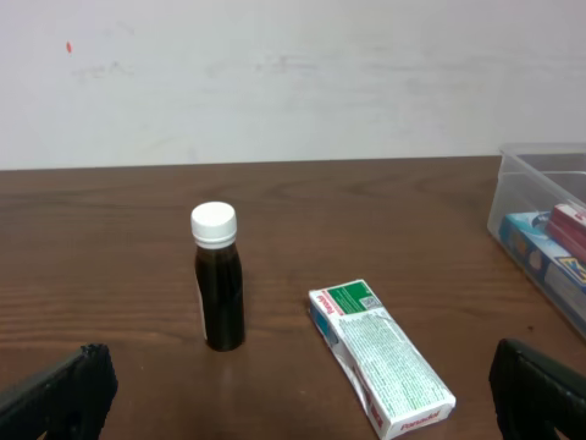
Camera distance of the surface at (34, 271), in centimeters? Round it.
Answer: I'd say 39 centimeters.
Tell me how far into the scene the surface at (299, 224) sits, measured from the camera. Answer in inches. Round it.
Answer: Around 18 inches.
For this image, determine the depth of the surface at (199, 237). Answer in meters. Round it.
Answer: I'd estimate 0.26 meters.
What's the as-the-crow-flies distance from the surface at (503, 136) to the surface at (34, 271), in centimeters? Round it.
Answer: 67 centimeters or so.
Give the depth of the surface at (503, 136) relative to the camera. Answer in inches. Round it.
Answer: It's about 25 inches away.
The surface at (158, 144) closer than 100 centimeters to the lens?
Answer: Yes
